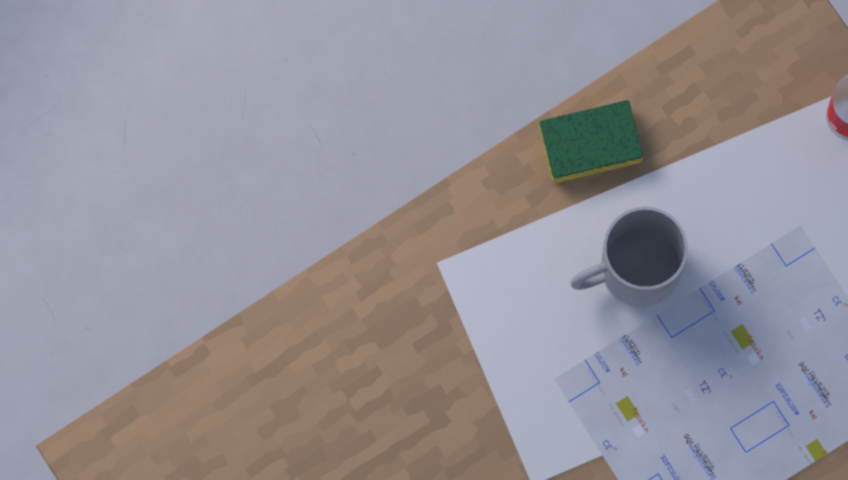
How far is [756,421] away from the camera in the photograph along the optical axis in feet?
9.851

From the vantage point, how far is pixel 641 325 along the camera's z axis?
3025 millimetres

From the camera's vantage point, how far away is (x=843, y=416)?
3000 millimetres

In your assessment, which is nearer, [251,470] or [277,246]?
[251,470]

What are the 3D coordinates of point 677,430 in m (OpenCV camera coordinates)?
(0.256, 0.192, 3.004)

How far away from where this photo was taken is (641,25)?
3.769 meters

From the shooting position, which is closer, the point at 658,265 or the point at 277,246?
the point at 658,265

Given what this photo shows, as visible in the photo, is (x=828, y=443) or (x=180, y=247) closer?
(x=828, y=443)

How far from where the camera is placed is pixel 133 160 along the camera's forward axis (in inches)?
148.13

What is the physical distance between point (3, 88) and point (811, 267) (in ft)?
3.997

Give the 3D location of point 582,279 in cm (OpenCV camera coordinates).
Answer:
(15.7, 3.9, 294.7)

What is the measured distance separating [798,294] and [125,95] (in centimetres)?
109.6

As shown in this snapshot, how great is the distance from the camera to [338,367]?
3.030 meters

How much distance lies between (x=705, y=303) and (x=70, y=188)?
1044 millimetres

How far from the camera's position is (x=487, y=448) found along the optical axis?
3010 mm

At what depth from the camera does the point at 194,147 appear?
3.762 m

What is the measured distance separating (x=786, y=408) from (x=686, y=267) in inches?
6.90
